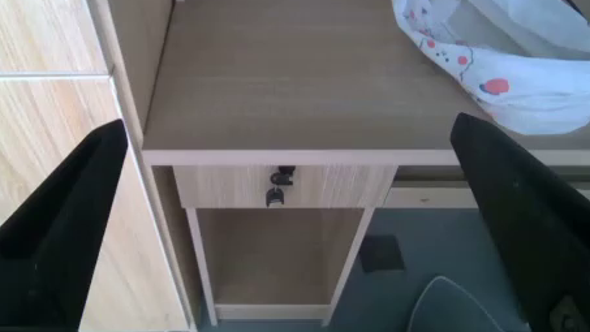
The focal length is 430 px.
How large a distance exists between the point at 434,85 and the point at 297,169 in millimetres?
219

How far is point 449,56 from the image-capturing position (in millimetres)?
527

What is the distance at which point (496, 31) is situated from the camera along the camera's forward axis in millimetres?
642

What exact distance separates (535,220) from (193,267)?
78.3 centimetres

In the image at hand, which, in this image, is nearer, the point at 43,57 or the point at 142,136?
the point at 43,57

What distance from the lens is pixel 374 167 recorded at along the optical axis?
0.55 metres

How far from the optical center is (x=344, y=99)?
552mm

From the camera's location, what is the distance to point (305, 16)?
2.149 ft

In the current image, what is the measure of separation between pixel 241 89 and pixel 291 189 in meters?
0.15

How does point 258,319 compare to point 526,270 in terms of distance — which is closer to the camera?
point 526,270

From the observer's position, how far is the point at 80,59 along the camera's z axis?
0.37 metres

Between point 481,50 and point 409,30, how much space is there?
0.298ft

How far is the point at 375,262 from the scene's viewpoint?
1.13 meters

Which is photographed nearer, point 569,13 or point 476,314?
point 569,13

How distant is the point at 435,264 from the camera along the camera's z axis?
45.55 inches

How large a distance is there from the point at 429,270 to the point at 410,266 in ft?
0.15

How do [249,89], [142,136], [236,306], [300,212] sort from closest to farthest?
[142,136]
[249,89]
[236,306]
[300,212]

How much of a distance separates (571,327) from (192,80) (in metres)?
0.52

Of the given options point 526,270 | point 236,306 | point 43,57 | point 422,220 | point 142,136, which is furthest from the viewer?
point 422,220

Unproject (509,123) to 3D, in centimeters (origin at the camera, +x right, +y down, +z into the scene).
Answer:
(25.2, -5.1, 53.3)

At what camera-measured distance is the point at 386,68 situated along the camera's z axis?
596 mm

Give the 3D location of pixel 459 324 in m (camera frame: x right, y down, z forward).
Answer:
(0.387, 0.379, 1.079)

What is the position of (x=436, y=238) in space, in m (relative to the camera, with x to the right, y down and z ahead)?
(0.377, 0.196, 1.200)
